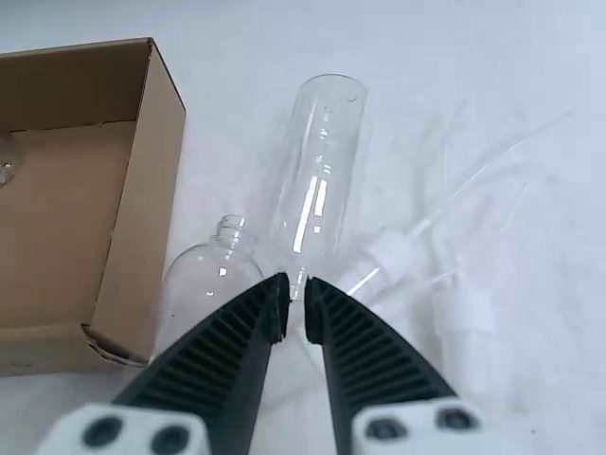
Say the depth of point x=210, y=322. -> Around 11.0 cm.
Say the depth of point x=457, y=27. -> Around 28.6 cm.
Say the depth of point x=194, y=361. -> Around 9.4 cm.
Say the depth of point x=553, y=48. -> Around 27.3 cm.
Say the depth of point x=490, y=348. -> Around 18.2 cm.
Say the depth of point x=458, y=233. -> Around 20.9 cm.
